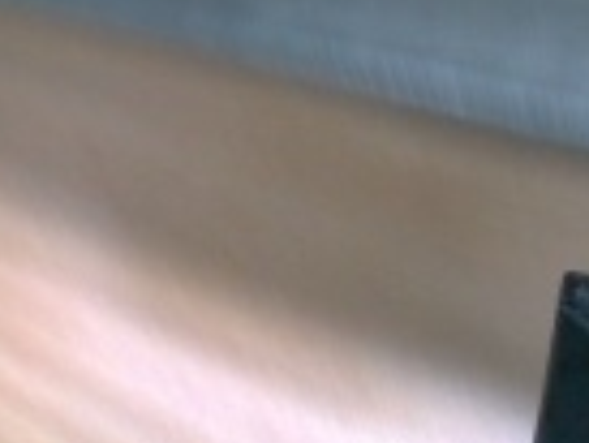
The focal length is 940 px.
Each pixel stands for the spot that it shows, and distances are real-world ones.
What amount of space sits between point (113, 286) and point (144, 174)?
3.1 centimetres

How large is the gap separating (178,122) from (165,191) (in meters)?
0.021

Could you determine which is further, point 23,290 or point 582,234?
point 23,290

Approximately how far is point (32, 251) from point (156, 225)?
3.2 cm

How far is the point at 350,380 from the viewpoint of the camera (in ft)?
0.603

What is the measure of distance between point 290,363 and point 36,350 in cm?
5.8

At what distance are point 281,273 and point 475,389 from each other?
45mm

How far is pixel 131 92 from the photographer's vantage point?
24.0 centimetres

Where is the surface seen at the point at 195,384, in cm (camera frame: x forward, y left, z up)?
(19.0, 2.0, -3.3)

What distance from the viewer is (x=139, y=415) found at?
188 mm

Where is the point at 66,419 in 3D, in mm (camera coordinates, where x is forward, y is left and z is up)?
(191, 48, -42)

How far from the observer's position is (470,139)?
20.9 centimetres

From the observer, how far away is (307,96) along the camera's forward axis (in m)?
0.226

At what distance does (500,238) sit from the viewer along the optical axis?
195mm

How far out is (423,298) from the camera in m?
0.190

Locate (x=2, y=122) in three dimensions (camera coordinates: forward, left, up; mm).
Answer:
(245, 79, 27)

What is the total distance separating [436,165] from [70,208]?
0.277 ft

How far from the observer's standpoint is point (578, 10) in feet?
0.726

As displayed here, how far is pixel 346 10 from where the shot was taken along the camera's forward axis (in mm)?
238
